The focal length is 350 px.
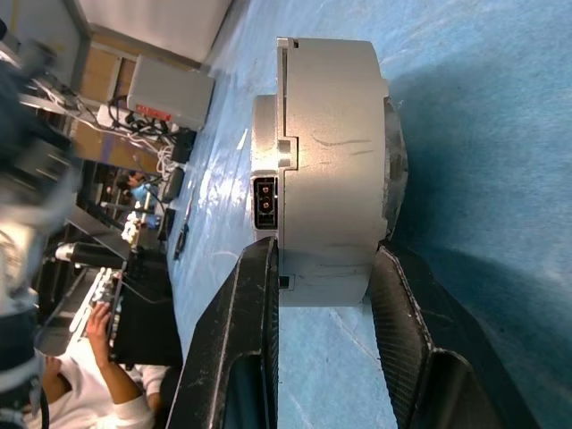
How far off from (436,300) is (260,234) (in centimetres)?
4.7

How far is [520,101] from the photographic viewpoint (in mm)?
89

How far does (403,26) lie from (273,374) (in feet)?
0.472

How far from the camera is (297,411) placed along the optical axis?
149 mm

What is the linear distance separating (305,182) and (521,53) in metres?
0.067

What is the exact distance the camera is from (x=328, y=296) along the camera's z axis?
0.335ft

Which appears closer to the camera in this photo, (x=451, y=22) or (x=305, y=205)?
(x=305, y=205)

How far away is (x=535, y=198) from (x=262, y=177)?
0.216 feet

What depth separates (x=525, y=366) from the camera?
0.077 meters

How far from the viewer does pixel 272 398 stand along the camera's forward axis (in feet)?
0.216

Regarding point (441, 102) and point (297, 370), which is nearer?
point (441, 102)

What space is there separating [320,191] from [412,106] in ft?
0.217

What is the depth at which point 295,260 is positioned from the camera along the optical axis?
9.4 centimetres

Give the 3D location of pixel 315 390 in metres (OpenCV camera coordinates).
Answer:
(0.013, 0.069, 0.141)

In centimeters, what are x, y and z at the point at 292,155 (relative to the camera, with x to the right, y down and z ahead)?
(0.2, -1.5, 8.7)

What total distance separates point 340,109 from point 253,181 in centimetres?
3.0

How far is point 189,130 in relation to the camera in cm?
78.3

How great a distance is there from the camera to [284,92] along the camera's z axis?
9.4 centimetres

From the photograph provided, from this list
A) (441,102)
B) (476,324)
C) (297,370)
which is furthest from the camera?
(297,370)

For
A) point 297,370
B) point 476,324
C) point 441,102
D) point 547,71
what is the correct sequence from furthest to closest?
point 297,370 > point 441,102 > point 547,71 > point 476,324

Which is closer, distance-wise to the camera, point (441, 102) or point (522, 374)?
point (522, 374)

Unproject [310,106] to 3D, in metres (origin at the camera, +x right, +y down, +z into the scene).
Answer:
(0.007, -0.028, 0.091)

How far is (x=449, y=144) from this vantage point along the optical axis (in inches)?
4.27
